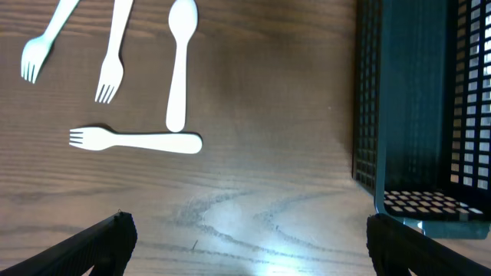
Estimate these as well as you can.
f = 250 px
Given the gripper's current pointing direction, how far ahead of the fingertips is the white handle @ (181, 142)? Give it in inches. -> The white handle @ (181, 142) is 7.6 inches ahead.
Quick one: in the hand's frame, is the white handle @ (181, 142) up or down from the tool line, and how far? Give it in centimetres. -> Shift 6.3 centimetres down.
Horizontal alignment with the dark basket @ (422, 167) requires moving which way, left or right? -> My answer: right.
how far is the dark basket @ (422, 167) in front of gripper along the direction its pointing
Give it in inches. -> Something like 7.0 inches.
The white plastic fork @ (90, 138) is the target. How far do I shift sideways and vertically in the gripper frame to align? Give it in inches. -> It's 7.3 inches left and 2.3 inches down.
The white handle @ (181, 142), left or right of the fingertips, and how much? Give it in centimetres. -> Best guess: 7.7 centimetres left.
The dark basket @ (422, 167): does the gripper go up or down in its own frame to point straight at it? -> Move down.
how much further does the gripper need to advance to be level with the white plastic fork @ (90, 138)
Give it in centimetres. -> About 19.4 centimetres along the axis.
